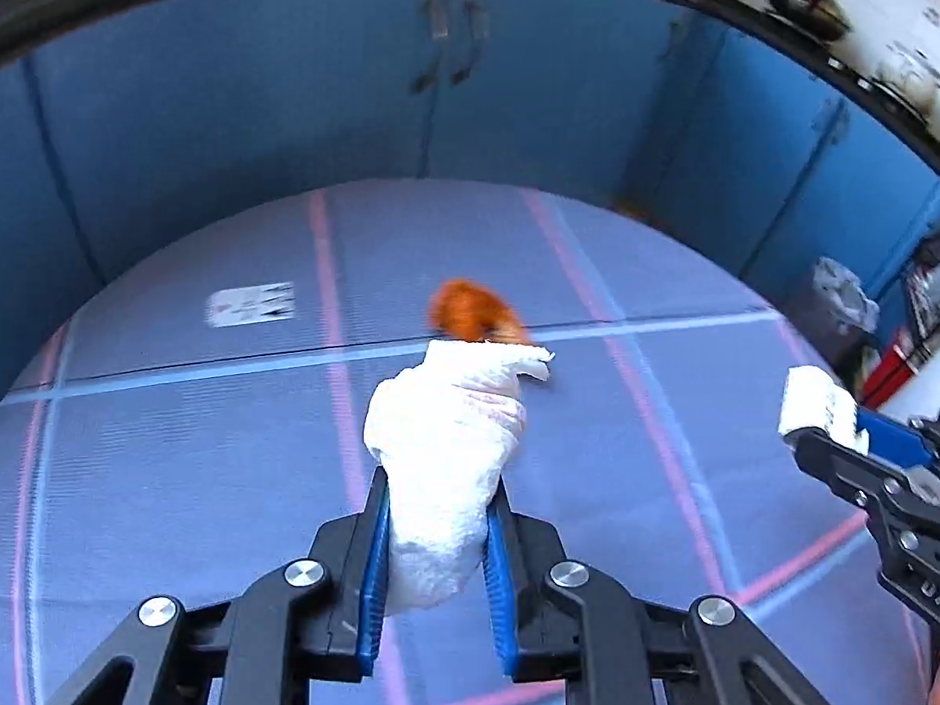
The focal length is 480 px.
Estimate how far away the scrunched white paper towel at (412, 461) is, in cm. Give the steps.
True span ≈ 3.2 cm
Edge pixels: (365, 444), (493, 491)
Span in pixels = √((493 - 365)² + (491 - 444)²) = 136 px
Depth = focal length × true span / span in pixels = 480 × 3.2 / 136 = 11.3 cm
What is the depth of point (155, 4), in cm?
19.0
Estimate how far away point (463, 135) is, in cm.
54.8
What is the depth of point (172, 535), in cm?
16.5
